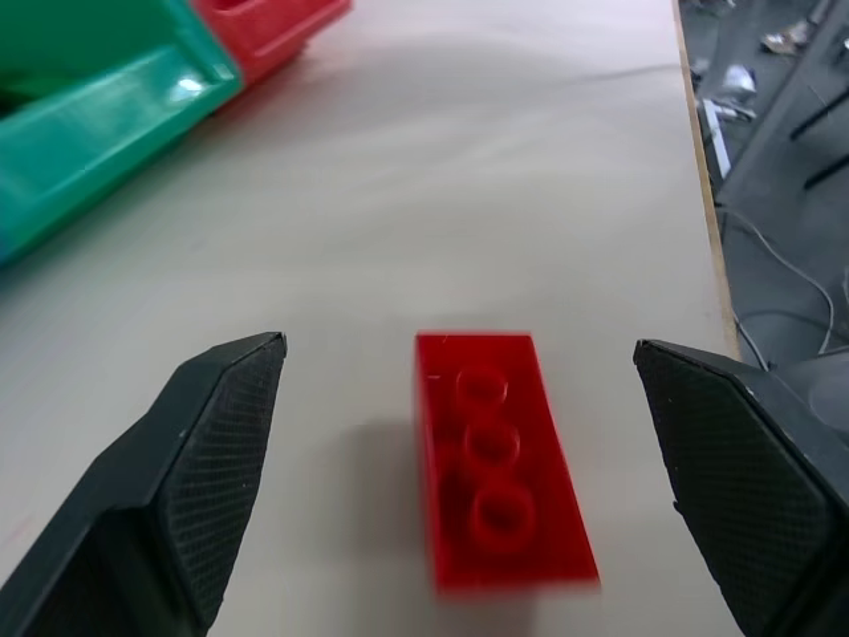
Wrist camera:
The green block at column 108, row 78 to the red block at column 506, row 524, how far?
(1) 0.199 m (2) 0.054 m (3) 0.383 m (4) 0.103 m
(1) 0.199 m
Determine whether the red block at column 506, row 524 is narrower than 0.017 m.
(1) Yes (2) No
(2) No
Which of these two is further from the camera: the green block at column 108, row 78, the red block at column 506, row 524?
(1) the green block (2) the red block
(1) the green block
